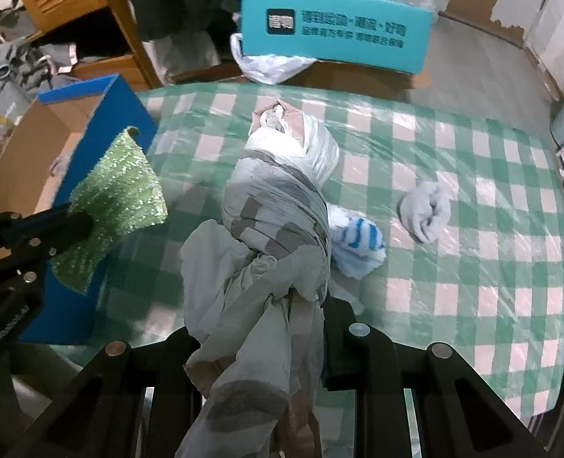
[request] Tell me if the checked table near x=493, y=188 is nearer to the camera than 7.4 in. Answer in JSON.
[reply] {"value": false}
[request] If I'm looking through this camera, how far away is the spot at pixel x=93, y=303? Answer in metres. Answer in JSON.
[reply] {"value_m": 0.260}
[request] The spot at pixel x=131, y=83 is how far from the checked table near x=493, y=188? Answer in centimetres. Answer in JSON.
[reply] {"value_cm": 103.9}
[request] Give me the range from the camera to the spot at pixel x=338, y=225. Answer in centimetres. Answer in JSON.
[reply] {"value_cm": 25.2}
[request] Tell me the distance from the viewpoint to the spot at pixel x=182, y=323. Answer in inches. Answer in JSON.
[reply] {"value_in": 10.2}
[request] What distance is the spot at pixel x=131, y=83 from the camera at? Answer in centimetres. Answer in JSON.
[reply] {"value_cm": 76.2}
